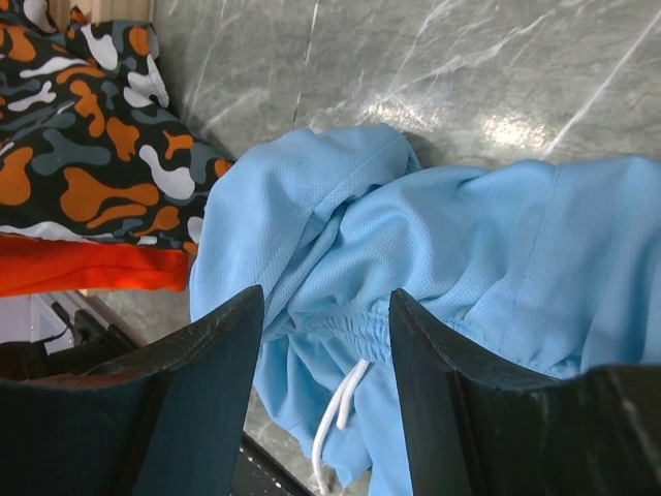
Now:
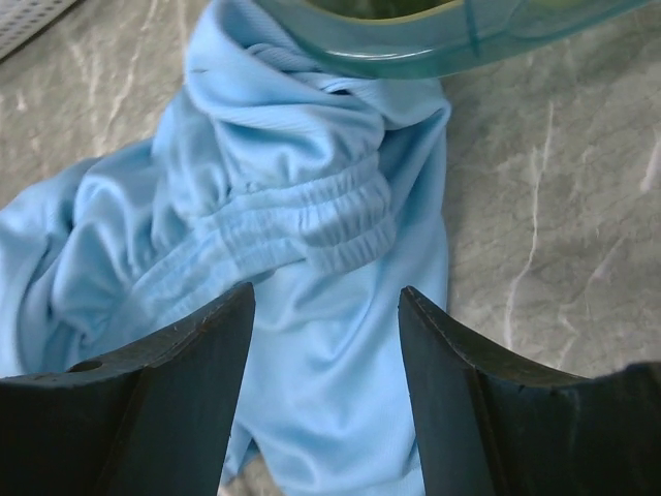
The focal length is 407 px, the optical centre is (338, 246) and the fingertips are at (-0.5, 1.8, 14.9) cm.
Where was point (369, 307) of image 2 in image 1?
out of view
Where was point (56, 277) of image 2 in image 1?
[308, 281]
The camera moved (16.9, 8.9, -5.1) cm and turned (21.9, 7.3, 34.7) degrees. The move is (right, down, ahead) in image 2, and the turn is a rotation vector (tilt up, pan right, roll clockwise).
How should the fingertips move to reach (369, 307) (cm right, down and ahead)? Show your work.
Same point in image 1: out of view, so can't triangulate
Depth by eye: about 21.5 cm
Right of the camera = (x - centre x) * depth / focal length = (369 - 338) * 21.5 / 407 = 1.6 cm
Down from the camera = (y - centre y) * depth / focal length = (307 - 246) * 21.5 / 407 = 3.2 cm
Offset = (right, down, depth) - fingertips = (1.6, 3.2, 21.5) - (-0.5, 1.8, 14.9) = (2.1, 1.4, 6.6) cm
Would the fingertips close on that exact spot? no
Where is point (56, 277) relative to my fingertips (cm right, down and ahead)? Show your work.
Same point in image 1: (308, 281)
Lens distortion: small
With the camera's turn undone = (308, 281) rotated by (-21.9, -7.3, -34.7) degrees = (330, 473)
Disparity in x = 330 - 56 = 274 px
Pixels from centre = 330 - 338 = -8 px
Depth = (focal length * move right - pixels from centre * move ahead) / disparity = (407 * 16.9 - (-8) * (-5.1)) / 274 = (6878.3 - 40.8) / 274 = 6837.5 / 274 = 25.0 cm
Right of the camera: about -17.6 cm
Down from the camera: about 2.0 cm
Offset = (right, down, depth) - fingertips = (-17.6, 2.0, 25.0) - (-0.5, 1.8, 14.9) = (-17.1, 0.2, 10.1) cm
Would the fingertips close on that exact spot? no
